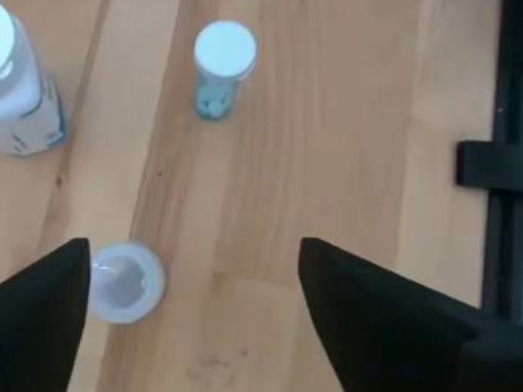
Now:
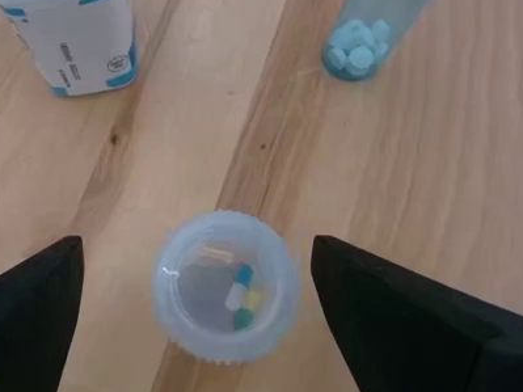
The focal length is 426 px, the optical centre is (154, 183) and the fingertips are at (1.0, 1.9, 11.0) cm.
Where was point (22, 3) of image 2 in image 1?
out of view
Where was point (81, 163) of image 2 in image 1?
[38, 203]
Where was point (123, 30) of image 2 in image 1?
[52, 118]
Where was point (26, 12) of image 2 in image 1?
out of view
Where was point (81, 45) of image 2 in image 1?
[25, 133]
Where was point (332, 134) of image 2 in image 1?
[204, 159]
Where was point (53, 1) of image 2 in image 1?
[3, 120]
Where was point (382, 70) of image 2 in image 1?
[232, 110]
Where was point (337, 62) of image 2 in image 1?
[202, 110]
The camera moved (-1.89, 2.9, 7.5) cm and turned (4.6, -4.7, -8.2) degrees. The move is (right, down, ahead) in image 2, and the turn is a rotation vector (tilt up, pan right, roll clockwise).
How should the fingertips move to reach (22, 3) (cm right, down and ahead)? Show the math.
In image 1: out of view, so can't triangulate
Depth ≈ 11.3 cm
Right of the camera = (x - centre x) × depth / focal length = (22 - 154) × 11.3 / 426 = -3.5 cm
Down from the camera = (y - centre y) × depth / focal length = (3 - 183) × 11.3 / 426 = -4.8 cm
Offset = (right, down, depth) - fingertips = (-3.5, -4.8, 11.3) - (1.0, 1.9, 11.0) = (-4.5, -6.7, 0.3) cm
Between the fingers? no
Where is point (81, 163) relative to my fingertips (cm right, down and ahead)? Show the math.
In image 1: (38, 203)
Lens distortion: small
Without the rotation = (38, 203) rotated by (-4.6, 4.7, 8.2) degrees = (70, 223)
Disparity in y = 223 - 163 = 60 px
Pixels from centre = 223 - 183 = 40 px
Depth = (focal length × move down - pixels from centre × move ahead) / disparity = (426 × 2.9 - 40 × 7.5) / 60 = (1235.4 - 300) / 60 = 935.4 / 60 = 15.6 cm
Right of the camera = (x - centre x) × depth / focal length = (81 - 154) × 15.6 / 426 = -2.7 cm
Down from the camera = (y - centre y) × depth / focal length = (163 - 183) × 15.6 / 426 = -0.7 cm
Offset = (right, down, depth) - fingertips = (-2.7, -0.7, 15.6) - (1.0, 1.9, 11.0) = (-3.7, -2.6, 4.6) cm
Between the fingers? no
